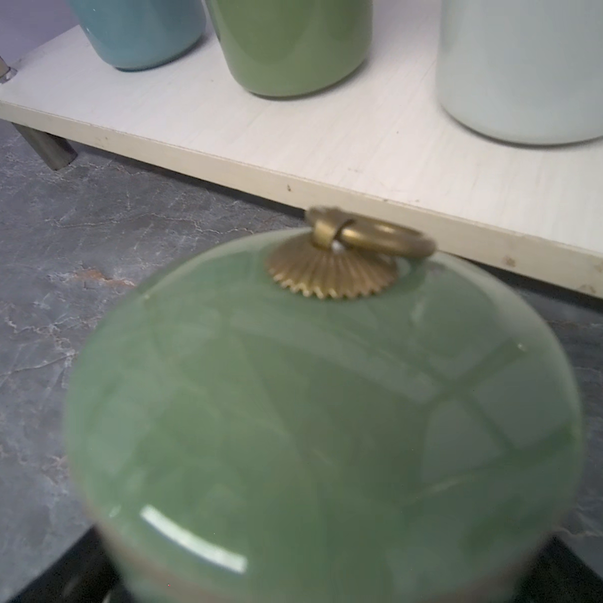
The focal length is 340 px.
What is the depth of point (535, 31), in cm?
9.2
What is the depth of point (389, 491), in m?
0.062
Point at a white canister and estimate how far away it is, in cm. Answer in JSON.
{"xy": [550, 72], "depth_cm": 9.8}
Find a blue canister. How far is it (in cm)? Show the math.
Pixel: (138, 32)
Endpoints: (86, 35), (201, 35)
Span in pixels = 201 − 86 = 115 px
True span ≈ 6.7 cm
Depth = focal length × true span ÷ span in pixels = 340 × 6.7 ÷ 115 = 19.8 cm
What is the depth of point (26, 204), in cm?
27.3
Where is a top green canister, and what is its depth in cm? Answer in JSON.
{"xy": [296, 44], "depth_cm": 14.3}
